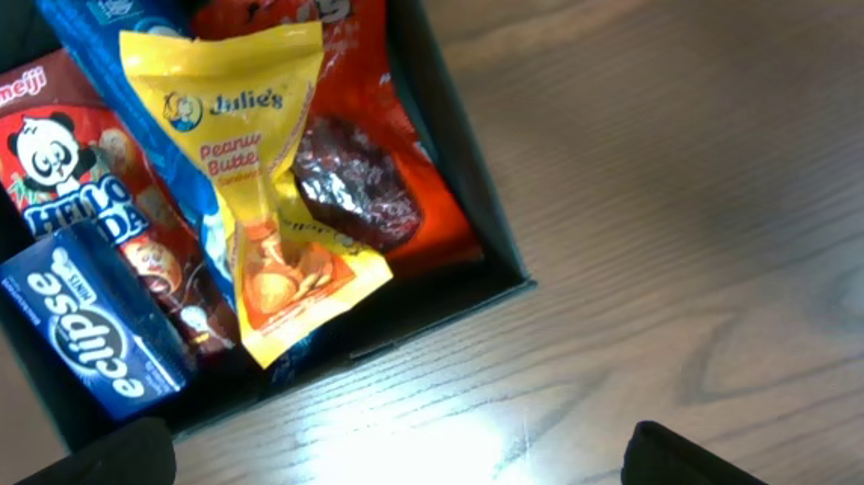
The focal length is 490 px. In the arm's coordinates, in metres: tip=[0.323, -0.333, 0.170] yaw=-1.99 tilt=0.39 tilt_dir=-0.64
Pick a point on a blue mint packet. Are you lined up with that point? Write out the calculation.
Blue mint packet: at (98, 327)
Where the gripper would land: (368, 331)
Error right in the picture ≈ -0.105 m
Error up in the picture ≈ 0.003 m
Picture right, in the arm's axes = (cos(yaw), sin(yaw)) = (cos(-1.99), sin(-1.99)) = (-0.407, -0.913)
Picture up, in the arm's axes = (-sin(yaw), cos(yaw)) = (0.913, -0.407)
Move = error right · picture right + error up · picture up = -0.105 · (-0.407, -0.913) + 0.003 · (0.913, -0.407) = (0.045, 0.095) m
New position = tip + move = (0.323, -0.333) + (0.045, 0.095) = (0.368, -0.238) m
Distance to move = √(0.045² + 0.095²) = 0.105 m
Lined up (within 0.02 m)? 0.105 ≥ 0.02, so no
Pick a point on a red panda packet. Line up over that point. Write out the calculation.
Red panda packet: at (59, 166)
Where the gripper would land: (368, 331)
Error right in the picture ≈ -0.125 m
Error up in the picture ≈ 0.067 m
Picture right, in the arm's axes = (cos(yaw), sin(yaw)) = (cos(-1.99), sin(-1.99)) = (-0.407, -0.913)
Picture up, in the arm's axes = (-sin(yaw), cos(yaw)) = (0.913, -0.407)
Move = error right · picture right + error up · picture up = -0.125 · (-0.407, -0.913) + 0.067 · (0.913, -0.407) = (0.112, 0.087) m
New position = tip + move = (0.323, -0.333) + (0.112, 0.087) = (0.435, -0.246) m
Distance to move = √(0.112² + 0.087²) = 0.142 m
Lined up to begin with (within 0.02 m)? 0.142 ≥ 0.02, so no
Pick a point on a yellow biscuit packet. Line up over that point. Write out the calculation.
Yellow biscuit packet: at (271, 180)
Where the gripper would land: (368, 331)
Error right in the picture ≈ -0.037 m
Error up in the picture ≈ 0.060 m
Picture right, in the arm's axes = (cos(yaw), sin(yaw)) = (cos(-1.99), sin(-1.99)) = (-0.407, -0.913)
Picture up, in the arm's axes = (-sin(yaw), cos(yaw)) = (0.913, -0.407)
Move = error right · picture right + error up · picture up = -0.037 · (-0.407, -0.913) + 0.060 · (0.913, -0.407) = (0.070, 0.009) m
New position = tip + move = (0.323, -0.333) + (0.070, 0.009) = (0.393, -0.324) m
Distance to move = √(0.070² + 0.009²) = 0.071 m
Lined up to begin with (within 0.02 m)? 0.071 ≥ 0.02, so no
